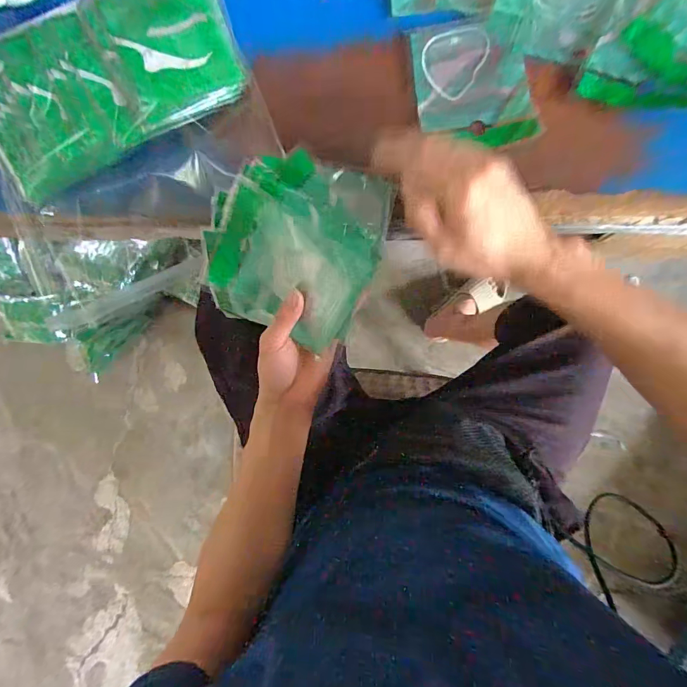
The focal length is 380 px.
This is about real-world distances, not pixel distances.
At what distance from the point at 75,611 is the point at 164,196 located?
4.432ft

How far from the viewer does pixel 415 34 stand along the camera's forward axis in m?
0.359

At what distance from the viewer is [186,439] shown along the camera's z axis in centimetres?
114.8

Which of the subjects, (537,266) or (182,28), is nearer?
(537,266)

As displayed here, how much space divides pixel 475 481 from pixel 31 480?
126.2 centimetres

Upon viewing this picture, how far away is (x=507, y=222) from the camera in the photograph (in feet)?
0.926

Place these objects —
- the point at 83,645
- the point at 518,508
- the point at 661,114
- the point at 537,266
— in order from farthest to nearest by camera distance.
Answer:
the point at 83,645 → the point at 518,508 → the point at 661,114 → the point at 537,266

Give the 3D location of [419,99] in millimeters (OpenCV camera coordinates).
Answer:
(73, -238, 359)

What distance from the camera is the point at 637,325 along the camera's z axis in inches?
11.02

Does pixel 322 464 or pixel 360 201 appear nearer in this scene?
pixel 360 201

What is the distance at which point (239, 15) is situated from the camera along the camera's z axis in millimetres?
367

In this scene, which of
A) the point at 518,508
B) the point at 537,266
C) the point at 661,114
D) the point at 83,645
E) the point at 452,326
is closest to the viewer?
the point at 537,266

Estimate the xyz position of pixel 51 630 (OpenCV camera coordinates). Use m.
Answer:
(-0.853, 0.836, 1.094)

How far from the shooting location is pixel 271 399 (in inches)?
14.53

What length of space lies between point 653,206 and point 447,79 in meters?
0.223

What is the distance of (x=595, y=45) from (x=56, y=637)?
1.727 m

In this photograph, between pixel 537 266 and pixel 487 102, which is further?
pixel 487 102

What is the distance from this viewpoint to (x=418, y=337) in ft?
3.514

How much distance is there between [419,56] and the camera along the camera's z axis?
35.9cm

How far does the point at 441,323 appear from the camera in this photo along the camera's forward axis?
3.397 ft

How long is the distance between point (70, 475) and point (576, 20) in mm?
1424

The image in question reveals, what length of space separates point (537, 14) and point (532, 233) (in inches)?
9.21

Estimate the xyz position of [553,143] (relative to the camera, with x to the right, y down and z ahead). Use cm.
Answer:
(18.7, -18.0, 33.8)
